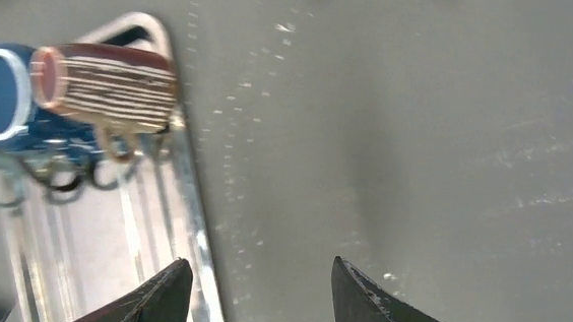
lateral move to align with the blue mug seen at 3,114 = Left by 20.3 cm
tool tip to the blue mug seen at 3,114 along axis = 17.5 cm
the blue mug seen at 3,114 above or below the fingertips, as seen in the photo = Above
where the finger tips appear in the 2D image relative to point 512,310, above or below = Above
